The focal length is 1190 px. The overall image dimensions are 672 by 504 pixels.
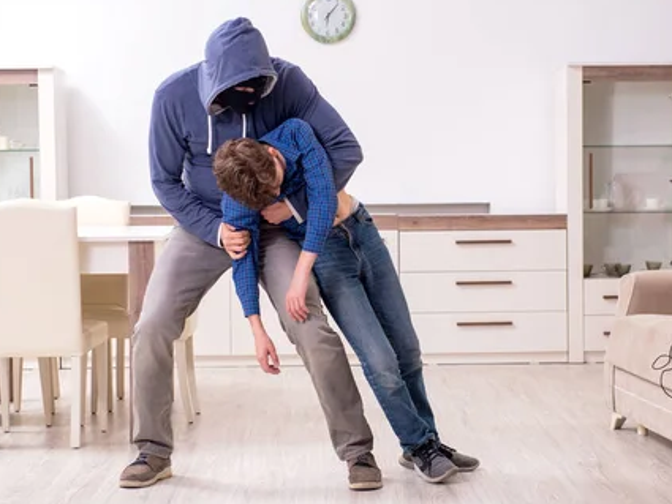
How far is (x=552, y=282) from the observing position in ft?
19.9

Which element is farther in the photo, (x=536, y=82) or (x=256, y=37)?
(x=536, y=82)

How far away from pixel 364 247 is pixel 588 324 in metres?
2.92

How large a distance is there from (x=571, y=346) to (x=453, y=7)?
6.40 feet

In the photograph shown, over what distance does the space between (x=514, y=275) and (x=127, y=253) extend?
2.52 meters

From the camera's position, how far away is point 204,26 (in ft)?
21.3

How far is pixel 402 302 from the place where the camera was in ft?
11.5

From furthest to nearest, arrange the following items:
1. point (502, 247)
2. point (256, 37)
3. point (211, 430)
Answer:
1. point (502, 247)
2. point (211, 430)
3. point (256, 37)

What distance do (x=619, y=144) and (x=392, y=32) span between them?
4.47 ft

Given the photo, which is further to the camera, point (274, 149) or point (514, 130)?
point (514, 130)

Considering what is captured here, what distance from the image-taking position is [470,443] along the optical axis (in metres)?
4.05

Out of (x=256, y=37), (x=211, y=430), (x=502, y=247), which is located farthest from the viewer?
(x=502, y=247)

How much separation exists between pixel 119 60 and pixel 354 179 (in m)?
1.43

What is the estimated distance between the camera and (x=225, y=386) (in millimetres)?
5530

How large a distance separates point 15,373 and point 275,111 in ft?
6.89

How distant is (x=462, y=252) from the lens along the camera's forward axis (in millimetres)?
6045

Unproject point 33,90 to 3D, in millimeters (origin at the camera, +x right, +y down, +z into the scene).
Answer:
(-1559, -833, 6212)

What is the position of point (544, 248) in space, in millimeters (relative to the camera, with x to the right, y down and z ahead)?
(1068, -16, 6055)

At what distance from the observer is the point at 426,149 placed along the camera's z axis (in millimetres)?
6493

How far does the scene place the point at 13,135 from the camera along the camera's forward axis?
246 inches

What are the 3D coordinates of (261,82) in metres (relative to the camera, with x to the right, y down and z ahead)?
(-0.20, -0.46, 3.24)

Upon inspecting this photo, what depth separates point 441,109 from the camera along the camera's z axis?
649 cm

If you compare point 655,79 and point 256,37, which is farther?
point 655,79
